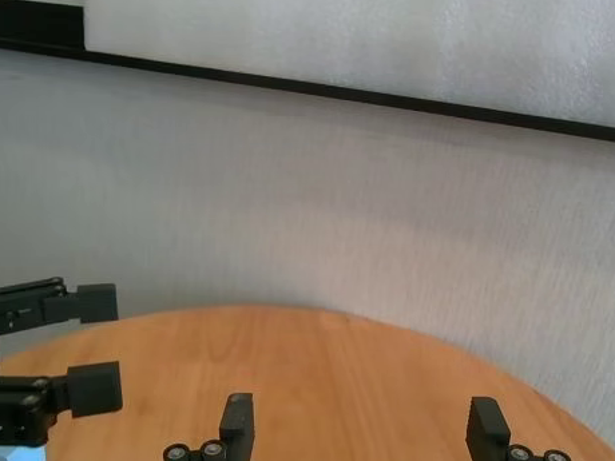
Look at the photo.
How far back from the lens is the spot at (x=449, y=409) in centimetres? Number only.
Answer: 45.5
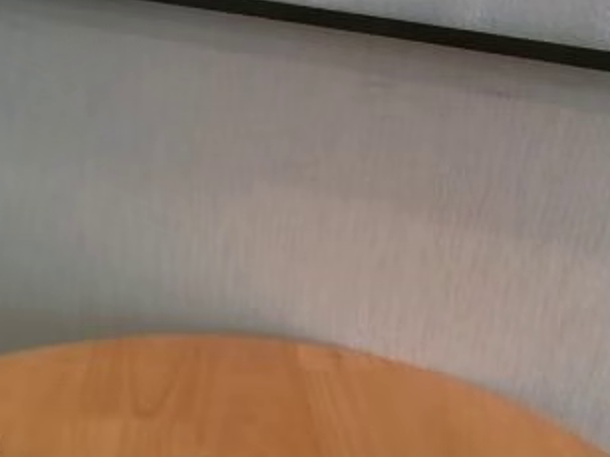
How far back from the lens is the spot at (x=459, y=70) in centimetres? Number only.
Answer: 51.4
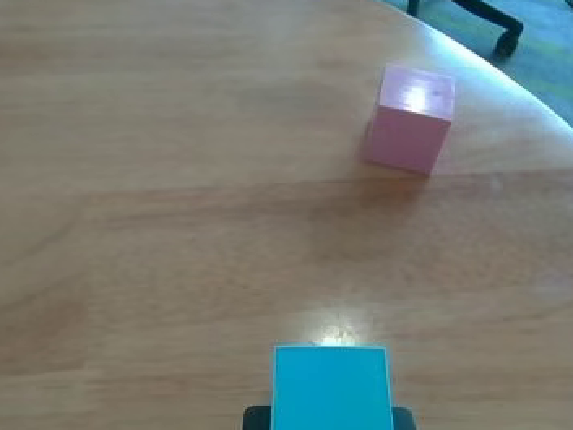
How far back from the lens is the spot at (x=404, y=208) in centimetres? Number only.
Answer: 26.1
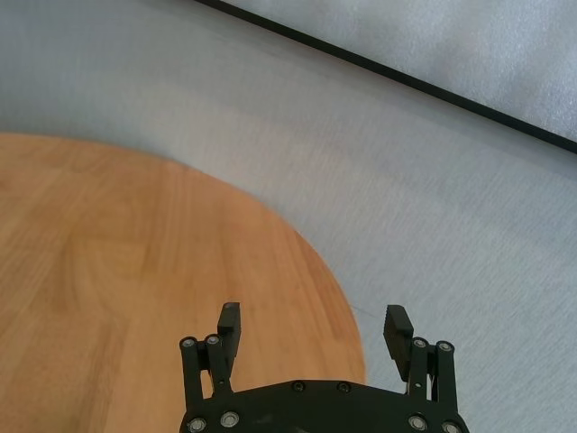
How far back from the lens is the spot at (x=549, y=21) in centimetres? Number only.
Answer: 37.5
